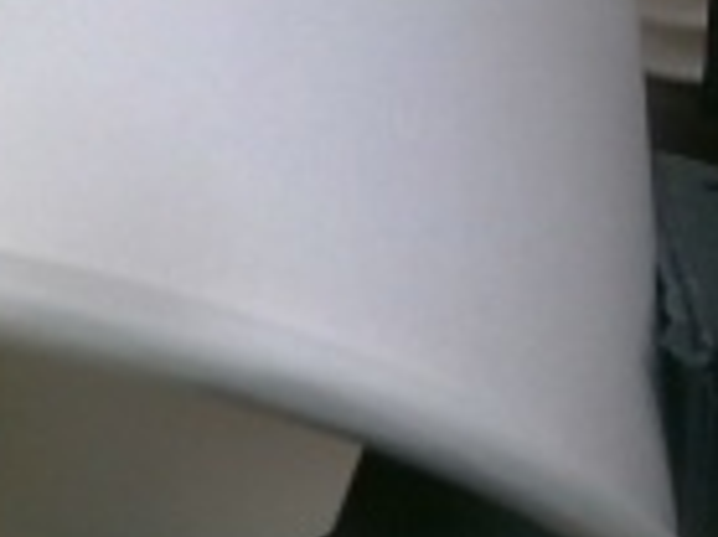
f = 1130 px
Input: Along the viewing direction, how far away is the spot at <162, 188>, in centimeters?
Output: 6.0 cm.
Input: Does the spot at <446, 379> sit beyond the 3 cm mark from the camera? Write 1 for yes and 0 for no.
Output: 1
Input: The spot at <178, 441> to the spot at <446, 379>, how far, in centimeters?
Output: 9.0 cm.
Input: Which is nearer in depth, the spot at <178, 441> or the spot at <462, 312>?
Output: The spot at <462, 312>.
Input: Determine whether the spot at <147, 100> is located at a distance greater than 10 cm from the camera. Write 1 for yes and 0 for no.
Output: 0
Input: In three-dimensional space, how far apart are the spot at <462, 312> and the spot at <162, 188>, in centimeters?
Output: 1.8 cm.
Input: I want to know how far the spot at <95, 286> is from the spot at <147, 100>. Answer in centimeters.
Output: 1.2 cm.
